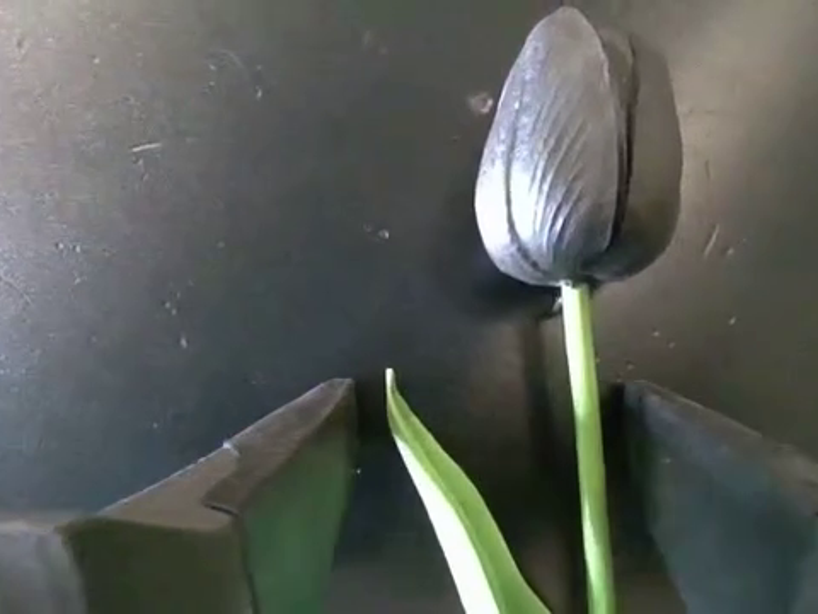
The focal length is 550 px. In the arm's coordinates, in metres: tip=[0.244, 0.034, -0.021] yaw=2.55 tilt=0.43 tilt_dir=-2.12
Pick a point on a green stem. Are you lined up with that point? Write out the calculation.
Green stem: at (573, 292)
Where the gripper would land: (497, 408)
Offset right in the image: about 0.008 m
Offset up in the image: about 0.019 m
Image right, in the arm's axes = (cos(yaw), sin(yaw)) = (cos(2.55), sin(2.55)) = (-0.830, 0.558)
Image up, in the arm's axes = (-sin(yaw), cos(yaw)) = (-0.558, -0.830)
Move = offset right * image right + offset up * image up = 0.008 * (-0.830, 0.558) + 0.019 * (-0.558, -0.830) = (-0.017, -0.011) m
Goal = tip + move = (0.244, 0.034) + (-0.017, -0.011) = (0.227, 0.023) m
Length of the move = sqrt((-0.017)^2 + (-0.011)^2) = 0.02025 m
Lined up (within 0.02 m)? 0.02025 >= 0.02, so no
